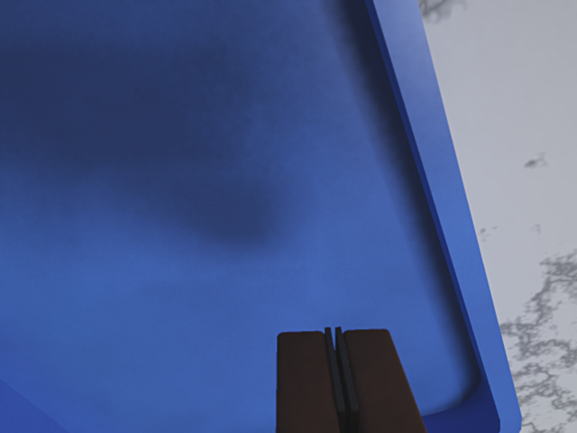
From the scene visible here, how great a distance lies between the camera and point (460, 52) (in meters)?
0.124

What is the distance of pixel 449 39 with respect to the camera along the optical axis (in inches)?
4.79

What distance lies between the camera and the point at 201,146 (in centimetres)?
13.5

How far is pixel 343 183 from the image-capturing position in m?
0.143

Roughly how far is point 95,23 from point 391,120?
7.9 cm

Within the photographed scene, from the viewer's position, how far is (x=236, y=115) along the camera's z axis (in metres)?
0.130

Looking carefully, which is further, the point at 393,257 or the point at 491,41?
the point at 393,257

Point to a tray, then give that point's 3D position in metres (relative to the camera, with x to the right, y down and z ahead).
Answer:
(229,213), at (-0.018, -0.001, 0.148)

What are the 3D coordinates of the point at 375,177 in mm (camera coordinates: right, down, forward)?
(26, -12, 142)

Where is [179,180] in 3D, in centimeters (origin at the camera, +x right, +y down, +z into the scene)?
(-3.2, -1.0, 14.1)

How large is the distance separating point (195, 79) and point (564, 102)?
0.100 meters

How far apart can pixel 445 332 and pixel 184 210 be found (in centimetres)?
10.8

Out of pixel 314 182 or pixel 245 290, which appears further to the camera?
pixel 245 290

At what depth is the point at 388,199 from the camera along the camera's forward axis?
147mm

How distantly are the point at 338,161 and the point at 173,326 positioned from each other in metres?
0.089

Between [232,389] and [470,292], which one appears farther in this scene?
[232,389]

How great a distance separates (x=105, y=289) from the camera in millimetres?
166

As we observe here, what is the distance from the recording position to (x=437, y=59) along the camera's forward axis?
0.409 ft
